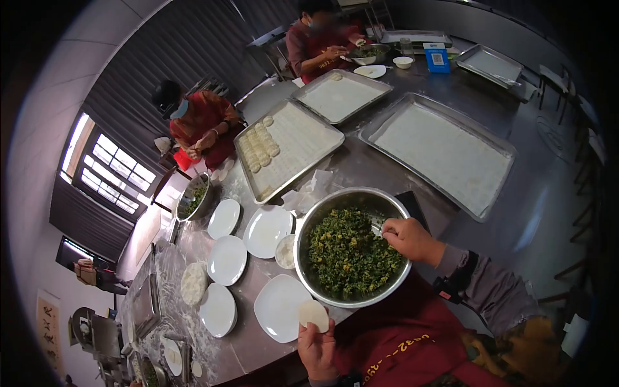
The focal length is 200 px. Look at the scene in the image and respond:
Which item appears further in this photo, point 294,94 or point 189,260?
point 294,94

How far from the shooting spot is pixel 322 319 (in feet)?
1.117

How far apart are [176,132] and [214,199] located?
0.507 meters

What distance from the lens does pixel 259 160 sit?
816 millimetres

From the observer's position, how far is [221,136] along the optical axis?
0.992m

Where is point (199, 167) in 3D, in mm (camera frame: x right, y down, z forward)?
(-1487, -589, 2358)

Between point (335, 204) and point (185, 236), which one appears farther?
point (185, 236)

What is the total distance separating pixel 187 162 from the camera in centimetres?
245.9

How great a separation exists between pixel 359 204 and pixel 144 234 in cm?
317.8

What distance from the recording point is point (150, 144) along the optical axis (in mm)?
2464

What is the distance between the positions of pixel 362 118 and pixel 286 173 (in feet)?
1.211

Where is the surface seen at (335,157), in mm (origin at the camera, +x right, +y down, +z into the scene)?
(93, -188, 675)

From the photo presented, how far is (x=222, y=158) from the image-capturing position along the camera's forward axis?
1001mm

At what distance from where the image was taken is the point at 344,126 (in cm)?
72.0

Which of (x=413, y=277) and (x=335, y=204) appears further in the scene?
(x=335, y=204)

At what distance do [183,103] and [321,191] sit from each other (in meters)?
0.836

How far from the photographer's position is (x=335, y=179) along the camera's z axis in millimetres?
631

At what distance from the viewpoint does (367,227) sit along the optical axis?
0.503 m

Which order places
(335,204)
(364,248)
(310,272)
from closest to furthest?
1. (364,248)
2. (310,272)
3. (335,204)

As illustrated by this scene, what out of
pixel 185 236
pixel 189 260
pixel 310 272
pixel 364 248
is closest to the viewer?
pixel 364 248

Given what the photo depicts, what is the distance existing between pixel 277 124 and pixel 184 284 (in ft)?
2.781

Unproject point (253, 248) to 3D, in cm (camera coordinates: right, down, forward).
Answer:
(-18.4, 12.3, 62.9)

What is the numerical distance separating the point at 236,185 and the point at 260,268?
426 millimetres
